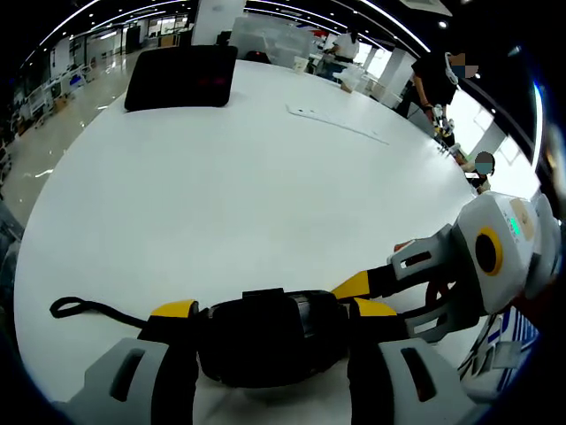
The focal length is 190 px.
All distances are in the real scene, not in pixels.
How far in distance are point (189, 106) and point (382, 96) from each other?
232.70 inches

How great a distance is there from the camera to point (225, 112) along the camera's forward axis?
309mm

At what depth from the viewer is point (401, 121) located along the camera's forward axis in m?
0.81

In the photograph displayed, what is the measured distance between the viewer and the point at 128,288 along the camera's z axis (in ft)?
0.39

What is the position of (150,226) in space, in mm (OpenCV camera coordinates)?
(-131, 11, 160)

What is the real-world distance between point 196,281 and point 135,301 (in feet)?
0.21

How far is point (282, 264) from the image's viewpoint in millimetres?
177

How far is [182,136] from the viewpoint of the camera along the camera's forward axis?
0.802ft

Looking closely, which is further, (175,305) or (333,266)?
(333,266)

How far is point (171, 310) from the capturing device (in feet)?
0.27

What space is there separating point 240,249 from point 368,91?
20.426 ft

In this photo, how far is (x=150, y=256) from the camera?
0.477ft

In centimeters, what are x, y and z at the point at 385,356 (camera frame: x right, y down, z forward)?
(4.1, 5.3, 4.7)

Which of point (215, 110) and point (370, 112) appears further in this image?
point (370, 112)

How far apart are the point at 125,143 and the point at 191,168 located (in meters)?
0.15

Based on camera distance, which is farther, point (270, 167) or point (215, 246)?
point (270, 167)

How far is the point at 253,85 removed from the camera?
1.429 ft

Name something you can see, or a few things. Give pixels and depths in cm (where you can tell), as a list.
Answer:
- white counter (222, 177): 21.7 cm
- tape measure (270, 348)
